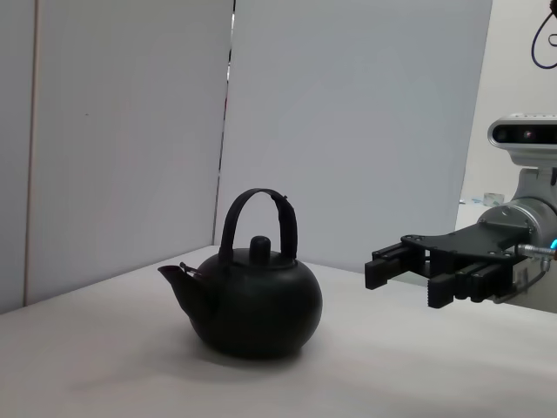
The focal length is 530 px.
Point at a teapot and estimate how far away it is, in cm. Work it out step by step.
Location: (252, 300)
Edge pixels: (222, 234), (294, 352)
Apparent size = sqrt((294 - 222)^2 + (352 - 234)^2) = 138 px
Physical size: about 13.2 cm
Distance from the camera = focal length * physical size / apparent size = 530 * 13.2 / 138 = 50.7 cm
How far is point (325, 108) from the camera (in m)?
0.84
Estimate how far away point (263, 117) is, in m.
0.88
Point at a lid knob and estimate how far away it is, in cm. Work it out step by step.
Location: (259, 246)
Edge pixels: (259, 236), (259, 265)
Apparent size = 265 - 236 = 29 px
Physical size: about 2.9 cm
Distance from the camera = focal length * physical size / apparent size = 530 * 2.9 / 29 = 53.0 cm
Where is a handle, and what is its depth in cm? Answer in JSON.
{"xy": [287, 217], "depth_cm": 54.1}
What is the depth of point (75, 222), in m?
0.62
